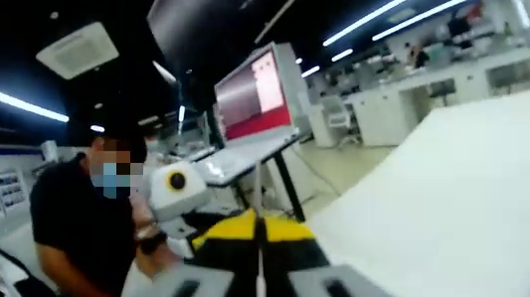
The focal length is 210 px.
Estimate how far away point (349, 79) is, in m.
4.365
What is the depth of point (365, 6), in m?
3.538
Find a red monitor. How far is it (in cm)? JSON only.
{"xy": [251, 101], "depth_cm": 63.9}
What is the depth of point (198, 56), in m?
0.681
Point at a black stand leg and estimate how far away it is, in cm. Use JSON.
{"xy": [297, 209], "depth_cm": 74.5}
